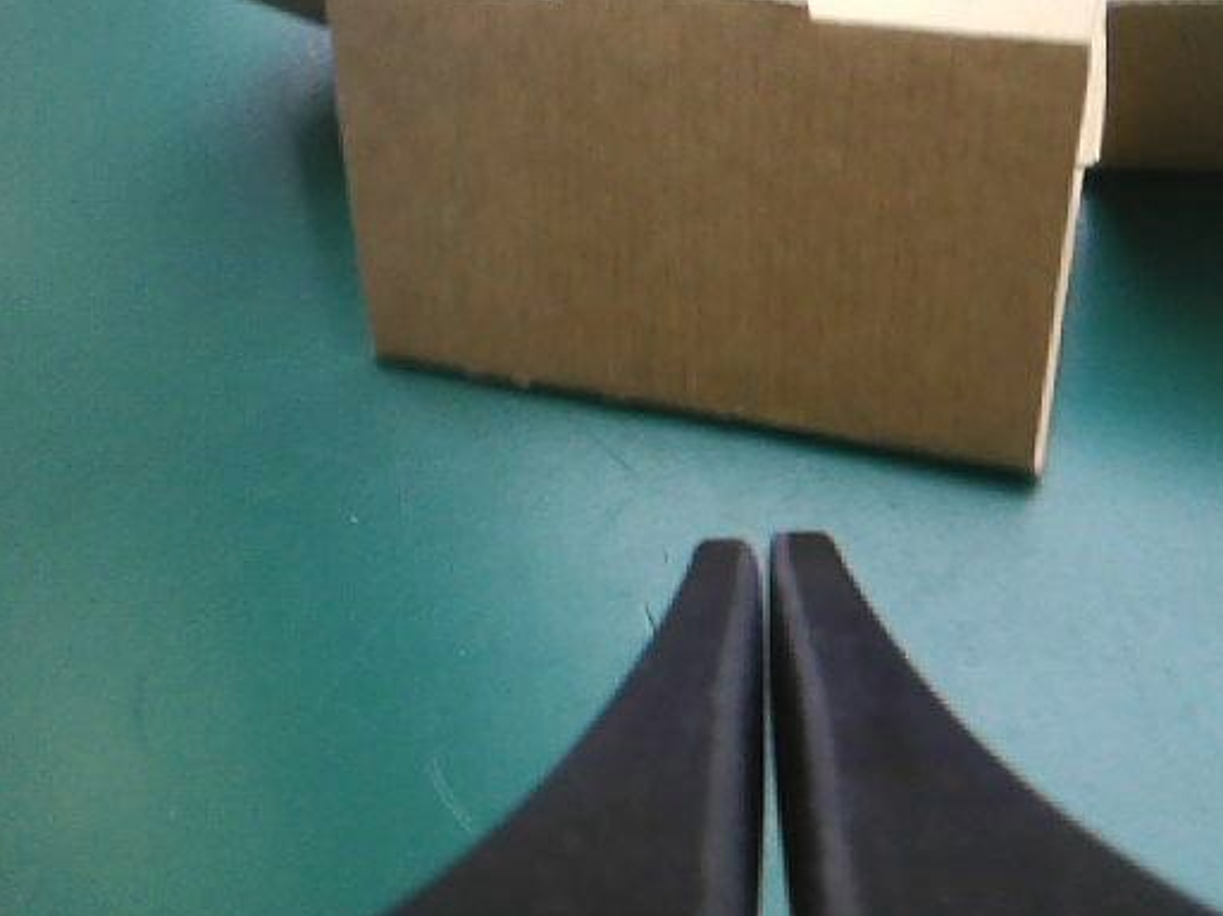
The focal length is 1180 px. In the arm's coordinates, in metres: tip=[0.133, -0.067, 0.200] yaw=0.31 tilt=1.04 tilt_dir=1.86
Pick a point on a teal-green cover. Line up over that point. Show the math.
Teal-green cover: pixel (213, 661)
Spot straight below the gripper: (753, 898)
Error right in the image ≈ -0.107 m
Error up in the image ≈ 0.048 m
Image right, in the arm's axes = (cos(yaw), sin(yaw)) = (cos(0.31), sin(0.31)) = (0.952, 0.305)
Image up, in the arm's axes = (-sin(yaw), cos(yaw)) = (-0.305, 0.952)
Move = error right * image right + error up * image up = -0.107 * (0.952, 0.305) + 0.048 * (-0.305, 0.952) = (-0.117, 0.013) m
Target = tip + move = (0.133, -0.067) + (-0.117, 0.013) = (0.016, -0.054) m
Distance to move = sqrt((-0.117)^2 + 0.013^2) = 0.118 m
Lined up already (within 0.02 m)? 0.118 >= 0.02, so no
